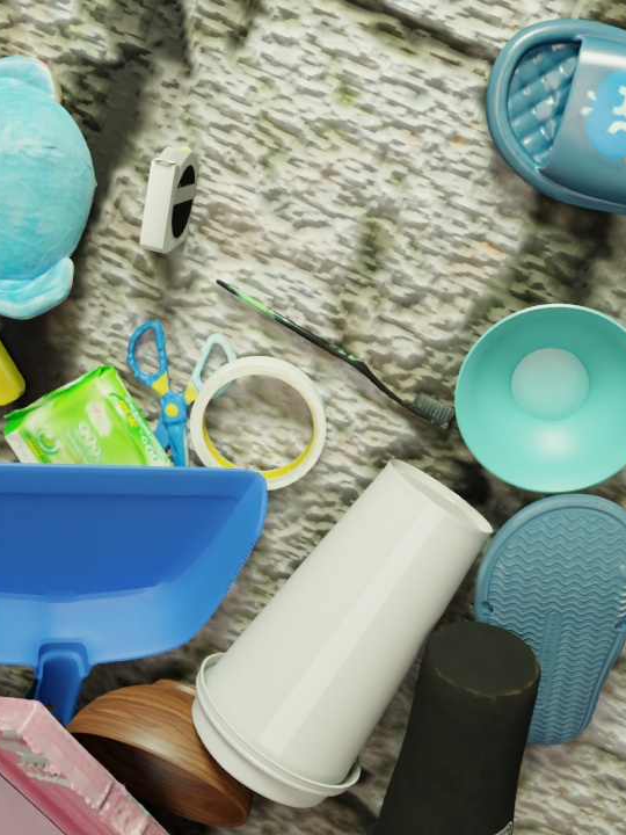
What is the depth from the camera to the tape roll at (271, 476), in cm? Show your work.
Edge pixels: (187, 422), (326, 422)
Physical size parallel to the image plane ≈ 9.6 cm
Apparent size = 326 - 187 = 139 px
Focal length ≈ 1060 px
Depth = focal length × physical size / apparent size = 1060 × 9.6 / 139 = 73.2 cm
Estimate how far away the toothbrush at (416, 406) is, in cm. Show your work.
Edge pixels: (219, 285), (455, 415)
Physical size parallel to the image plane ≈ 18.3 cm
Apparent size = √((455 - 219)² + (415 - 285)²) = 269 px
Depth = focal length × physical size / apparent size = 1060 × 18.3 / 269 = 72.1 cm
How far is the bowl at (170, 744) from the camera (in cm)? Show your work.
Edge pixels: (108, 692), (242, 824)
Physical size parallel to the image plane ≈ 14.0 cm
Apparent size = √((242 - 108)² + (824 - 692)²) = 188 px
Depth = focal length × physical size / apparent size = 1060 × 14.0 / 188 = 78.9 cm
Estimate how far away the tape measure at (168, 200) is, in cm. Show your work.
Edge pixels: (177, 146), (162, 253)
Physical size parallel to the image plane ≈ 7.0 cm
Apparent size = √((177 - 162)² + (253 - 146)²) = 108 px
Depth = focal length × physical size / apparent size = 1060 × 7.0 / 108 = 68.7 cm
